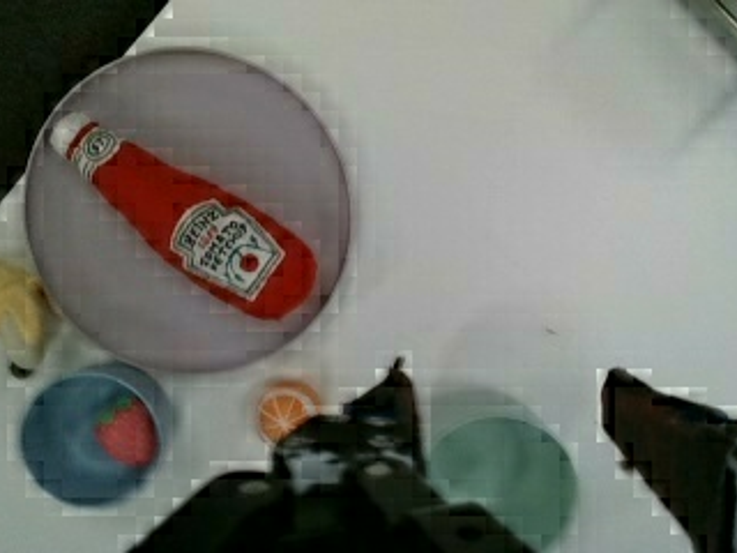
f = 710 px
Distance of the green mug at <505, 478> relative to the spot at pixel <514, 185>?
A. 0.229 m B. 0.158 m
A. 0.229 m
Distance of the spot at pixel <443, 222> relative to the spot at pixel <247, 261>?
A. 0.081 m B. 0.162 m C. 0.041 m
B. 0.162 m
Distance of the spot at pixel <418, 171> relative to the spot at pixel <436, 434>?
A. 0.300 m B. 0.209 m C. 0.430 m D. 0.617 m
B. 0.209 m
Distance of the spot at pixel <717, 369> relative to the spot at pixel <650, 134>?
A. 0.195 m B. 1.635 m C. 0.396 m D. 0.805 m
A. 0.195 m
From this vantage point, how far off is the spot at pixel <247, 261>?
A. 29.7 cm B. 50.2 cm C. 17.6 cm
B. 50.2 cm
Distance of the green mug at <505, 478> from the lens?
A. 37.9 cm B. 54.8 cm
B. 54.8 cm
